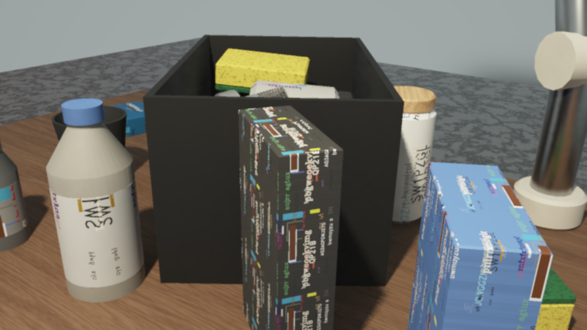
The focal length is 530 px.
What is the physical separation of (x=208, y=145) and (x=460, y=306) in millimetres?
260

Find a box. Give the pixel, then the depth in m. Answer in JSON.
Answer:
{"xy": [288, 220], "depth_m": 0.305}

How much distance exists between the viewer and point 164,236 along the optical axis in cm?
44.9

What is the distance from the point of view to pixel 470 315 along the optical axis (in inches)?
8.11

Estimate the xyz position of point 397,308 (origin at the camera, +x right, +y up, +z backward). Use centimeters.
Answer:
(8.7, -12.0, -44.1)

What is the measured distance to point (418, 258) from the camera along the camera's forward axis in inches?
11.30

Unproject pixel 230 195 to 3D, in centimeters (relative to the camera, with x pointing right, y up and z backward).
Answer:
(-5.2, -2.5, -43.4)

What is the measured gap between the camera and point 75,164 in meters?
0.399

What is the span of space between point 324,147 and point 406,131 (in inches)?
9.78

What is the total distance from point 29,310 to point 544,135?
520 mm

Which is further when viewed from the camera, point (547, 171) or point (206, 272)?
point (547, 171)

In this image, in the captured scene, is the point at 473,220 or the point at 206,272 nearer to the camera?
the point at 473,220

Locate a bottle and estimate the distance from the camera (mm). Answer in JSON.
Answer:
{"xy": [95, 207], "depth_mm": 409}

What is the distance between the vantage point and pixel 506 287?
0.654 feet

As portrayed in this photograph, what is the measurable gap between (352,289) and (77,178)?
246mm

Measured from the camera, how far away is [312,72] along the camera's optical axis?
69.1 cm

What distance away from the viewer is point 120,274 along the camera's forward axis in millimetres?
440

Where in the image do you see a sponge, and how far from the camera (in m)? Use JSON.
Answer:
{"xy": [258, 67], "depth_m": 0.585}

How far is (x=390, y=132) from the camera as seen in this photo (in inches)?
16.26

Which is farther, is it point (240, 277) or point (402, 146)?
point (402, 146)
